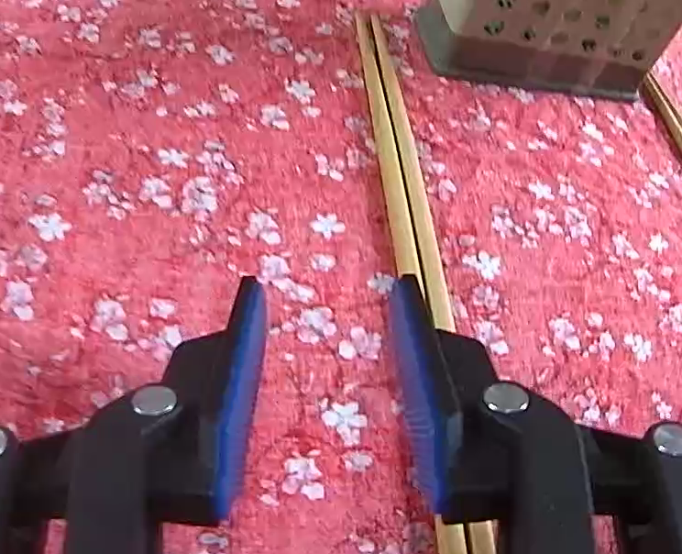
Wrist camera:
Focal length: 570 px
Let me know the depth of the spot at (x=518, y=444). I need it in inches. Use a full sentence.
The camera is separated from the spot at (x=518, y=444) by 2.9 inches.
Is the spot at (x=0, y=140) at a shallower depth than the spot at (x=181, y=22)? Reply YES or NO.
YES
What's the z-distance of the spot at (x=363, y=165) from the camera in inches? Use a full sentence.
The distance from the camera to the spot at (x=363, y=165) is 8.2 inches.
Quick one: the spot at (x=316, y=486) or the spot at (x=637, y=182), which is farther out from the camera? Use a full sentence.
Between the spot at (x=637, y=182) and the spot at (x=316, y=486), the one lying at greater depth is the spot at (x=637, y=182).
